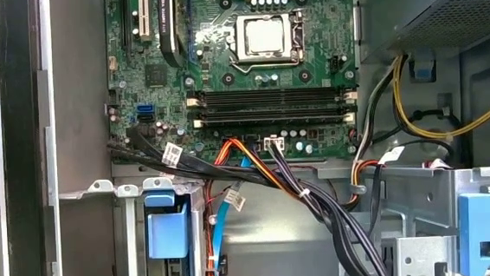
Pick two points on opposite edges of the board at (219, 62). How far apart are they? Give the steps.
Actual size: about 24.2 cm
Opposite edges: (108, 62), (354, 62)
Size in the image = 354 - 108 = 246 px
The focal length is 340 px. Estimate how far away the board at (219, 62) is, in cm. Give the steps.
Depth = focal length * actual size / size in the image = 340 * 24.2 / 246 = 33.4 cm
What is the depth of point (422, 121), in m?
0.341
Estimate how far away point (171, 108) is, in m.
0.340
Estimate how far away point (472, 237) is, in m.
0.183
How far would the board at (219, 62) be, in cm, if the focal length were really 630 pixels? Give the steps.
Depth = focal length * actual size / size in the image = 630 * 24.2 / 246 = 62.0 cm
